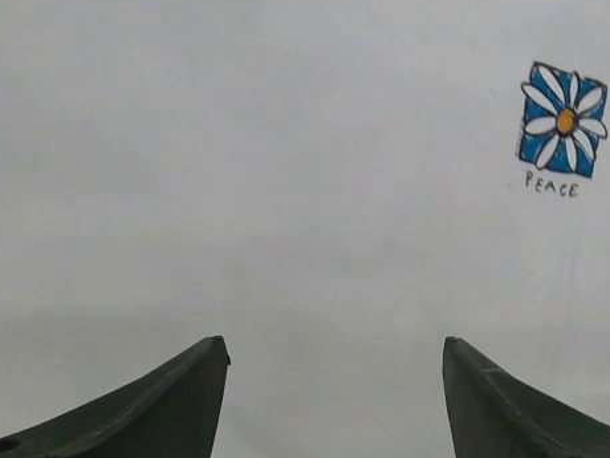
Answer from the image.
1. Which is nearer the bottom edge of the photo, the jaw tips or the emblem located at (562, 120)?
the jaw tips
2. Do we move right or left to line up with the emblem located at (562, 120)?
right
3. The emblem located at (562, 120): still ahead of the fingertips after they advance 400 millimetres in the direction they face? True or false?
false
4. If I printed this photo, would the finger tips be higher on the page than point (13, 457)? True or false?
true
